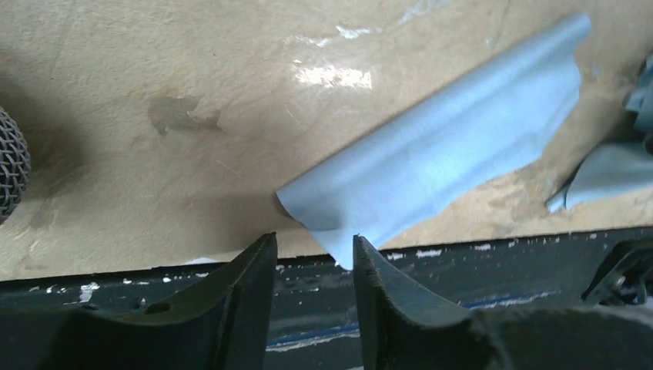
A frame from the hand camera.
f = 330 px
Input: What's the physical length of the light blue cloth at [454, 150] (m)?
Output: around 0.145 metres
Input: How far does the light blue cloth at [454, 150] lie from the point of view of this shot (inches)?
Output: around 6.0 inches
